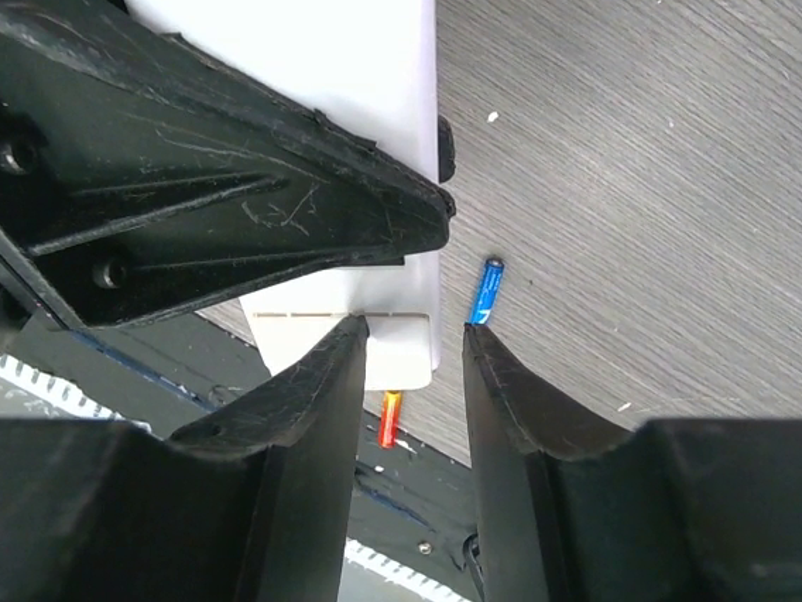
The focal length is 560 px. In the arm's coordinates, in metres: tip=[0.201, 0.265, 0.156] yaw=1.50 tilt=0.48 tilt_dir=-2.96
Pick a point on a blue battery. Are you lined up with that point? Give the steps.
Blue battery: at (487, 288)
Where the gripper would land: (413, 328)
Error right in the image ≈ 0.020 m
Error up in the image ≈ -0.052 m, ignoring height (the point only appears above the landing spot because of the viewpoint)
Image right, in the arm's axes = (cos(yaw), sin(yaw)) = (cos(1.50), sin(1.50)) = (0.071, 0.997)
Image up, in the arm's axes = (-sin(yaw), cos(yaw)) = (-0.997, 0.071)
Move = error right × image right + error up × image up = 0.020 × (0.071, 0.997) + (-0.052) × (-0.997, 0.071) = (0.053, 0.016) m
Target = tip + move = (0.201, 0.265) + (0.053, 0.016) = (0.254, 0.281) m
Distance to move = √(0.053² + 0.016²) = 0.055 m
Lined up (within 0.02 m)? 0.055 ≥ 0.02, so no
